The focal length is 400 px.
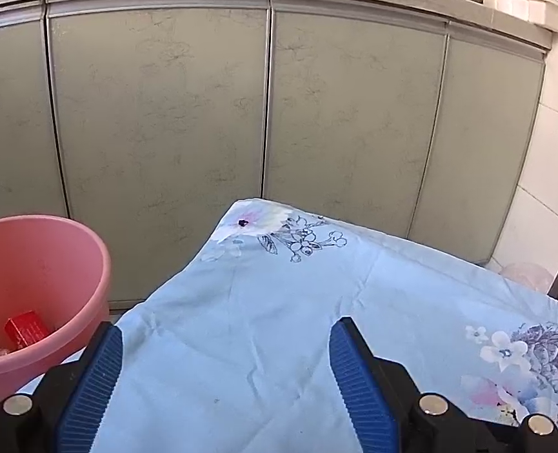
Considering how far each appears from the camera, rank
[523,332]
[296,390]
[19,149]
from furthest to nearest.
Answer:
1. [19,149]
2. [523,332]
3. [296,390]

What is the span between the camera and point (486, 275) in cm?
35.4

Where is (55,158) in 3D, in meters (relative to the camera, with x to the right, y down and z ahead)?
(-0.414, -0.129, 0.650)

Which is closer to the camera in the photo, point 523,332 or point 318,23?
point 523,332

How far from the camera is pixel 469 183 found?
0.957 m

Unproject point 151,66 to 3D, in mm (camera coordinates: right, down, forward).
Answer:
(-213, -277, 622)

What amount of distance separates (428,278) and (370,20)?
1.793 feet

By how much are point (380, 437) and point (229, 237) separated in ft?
1.044

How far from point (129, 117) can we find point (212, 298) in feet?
1.550

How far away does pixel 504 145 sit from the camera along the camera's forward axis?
928mm

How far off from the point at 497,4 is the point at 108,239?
1151mm

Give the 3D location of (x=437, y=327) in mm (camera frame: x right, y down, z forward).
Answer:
(136, 84, 312)

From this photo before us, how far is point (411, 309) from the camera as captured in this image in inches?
12.98

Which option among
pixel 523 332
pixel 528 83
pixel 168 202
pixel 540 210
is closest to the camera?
pixel 523 332

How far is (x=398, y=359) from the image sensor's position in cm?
28.3

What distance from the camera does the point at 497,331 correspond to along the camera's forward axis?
310 mm

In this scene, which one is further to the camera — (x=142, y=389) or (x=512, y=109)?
(x=512, y=109)

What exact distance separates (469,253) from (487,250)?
7.8cm

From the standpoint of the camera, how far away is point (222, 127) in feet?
2.349

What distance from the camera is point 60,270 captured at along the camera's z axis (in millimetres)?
402

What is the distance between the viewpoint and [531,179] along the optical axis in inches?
37.87

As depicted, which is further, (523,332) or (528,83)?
(528,83)

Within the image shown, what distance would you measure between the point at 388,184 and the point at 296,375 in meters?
0.695
